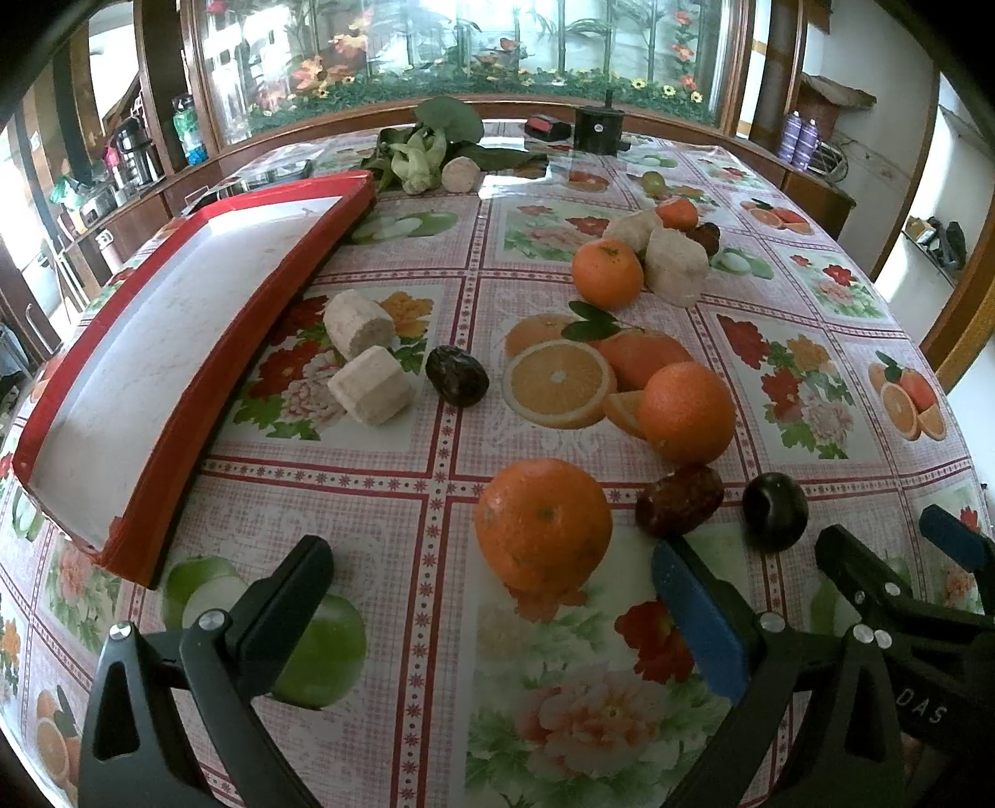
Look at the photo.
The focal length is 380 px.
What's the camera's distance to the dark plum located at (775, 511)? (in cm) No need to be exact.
10 cm
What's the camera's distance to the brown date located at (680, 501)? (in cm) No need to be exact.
11 cm
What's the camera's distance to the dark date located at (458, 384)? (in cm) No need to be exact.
13 cm
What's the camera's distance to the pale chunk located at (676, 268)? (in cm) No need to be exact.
17 cm
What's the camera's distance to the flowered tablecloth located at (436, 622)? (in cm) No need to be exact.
10 cm
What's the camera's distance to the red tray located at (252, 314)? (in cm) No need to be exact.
14 cm
